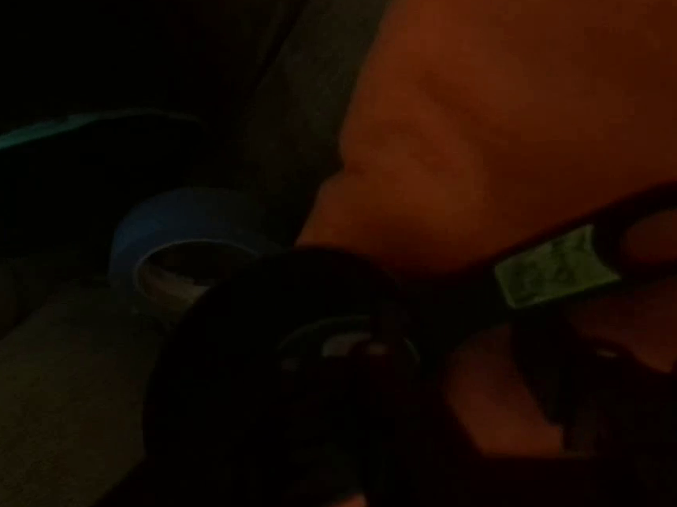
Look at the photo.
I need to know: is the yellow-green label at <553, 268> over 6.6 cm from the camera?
Yes.
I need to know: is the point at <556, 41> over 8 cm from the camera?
Yes.
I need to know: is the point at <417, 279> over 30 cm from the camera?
No.
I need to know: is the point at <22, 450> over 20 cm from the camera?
Yes.
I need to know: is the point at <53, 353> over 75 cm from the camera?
No.
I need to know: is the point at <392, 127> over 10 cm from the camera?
Yes.
